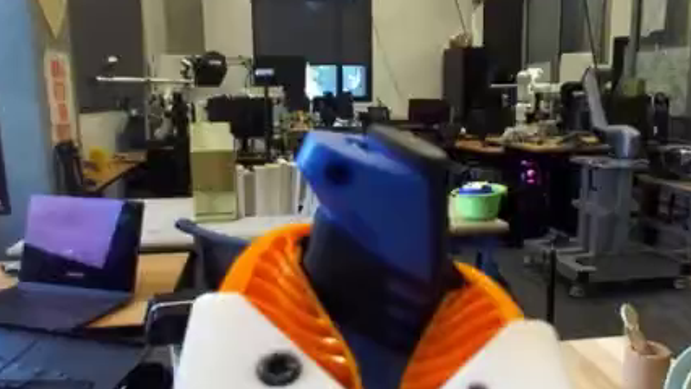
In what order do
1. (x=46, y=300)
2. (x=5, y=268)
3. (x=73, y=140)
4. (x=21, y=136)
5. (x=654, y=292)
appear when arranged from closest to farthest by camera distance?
(x=46, y=300), (x=5, y=268), (x=21, y=136), (x=73, y=140), (x=654, y=292)

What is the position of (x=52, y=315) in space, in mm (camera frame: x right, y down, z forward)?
(-648, 269, 1347)

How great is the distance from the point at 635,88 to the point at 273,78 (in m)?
3.319

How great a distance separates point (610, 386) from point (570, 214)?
4367 millimetres

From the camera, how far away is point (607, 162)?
4.194 meters

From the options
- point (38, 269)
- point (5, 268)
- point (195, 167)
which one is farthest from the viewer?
point (195, 167)

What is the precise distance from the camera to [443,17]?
26.102 feet

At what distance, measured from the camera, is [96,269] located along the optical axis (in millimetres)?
1517

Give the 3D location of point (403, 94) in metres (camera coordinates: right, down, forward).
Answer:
(0.775, -1.330, 7.922)

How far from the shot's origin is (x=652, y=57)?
6.061 metres

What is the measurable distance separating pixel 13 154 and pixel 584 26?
19.518 feet

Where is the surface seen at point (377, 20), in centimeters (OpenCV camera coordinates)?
(41.9, -226.4, 775.0)

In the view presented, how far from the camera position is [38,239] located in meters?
1.566

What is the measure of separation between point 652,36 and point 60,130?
18.698ft

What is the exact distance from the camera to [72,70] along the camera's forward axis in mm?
3109

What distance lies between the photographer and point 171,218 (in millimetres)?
2413

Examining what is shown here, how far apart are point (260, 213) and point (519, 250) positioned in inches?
122.15

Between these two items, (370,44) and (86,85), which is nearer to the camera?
(86,85)

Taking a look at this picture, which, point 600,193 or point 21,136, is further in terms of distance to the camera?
point 600,193

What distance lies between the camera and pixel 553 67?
22.913 feet

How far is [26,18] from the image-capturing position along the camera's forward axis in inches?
103.92

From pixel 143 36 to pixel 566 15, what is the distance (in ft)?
15.419

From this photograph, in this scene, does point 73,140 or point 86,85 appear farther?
point 86,85
